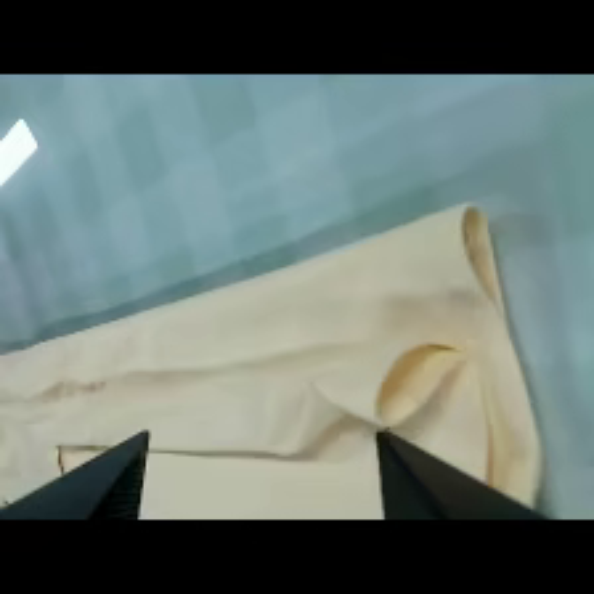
The additional distance from the camera to the spot at pixel (176, 253), beyond the spot at pixel (356, 494), is 5.0 centimetres.
The z-distance from the camera to the spot at pixel (234, 155) is 28.0 centimetres.
Along the camera's viewing axis, the spot at pixel (41, 186) is 44.0 centimetres out.
Of the spot at pixel (590, 449) and the spot at pixel (184, 335), the one sitting further away is the spot at pixel (184, 335).
Going straight from the spot at pixel (176, 253) to the spot at pixel (590, 449) covers 22.5 centimetres.
The photo places the spot at pixel (563, 483) at a depth of 21.3 centimetres.
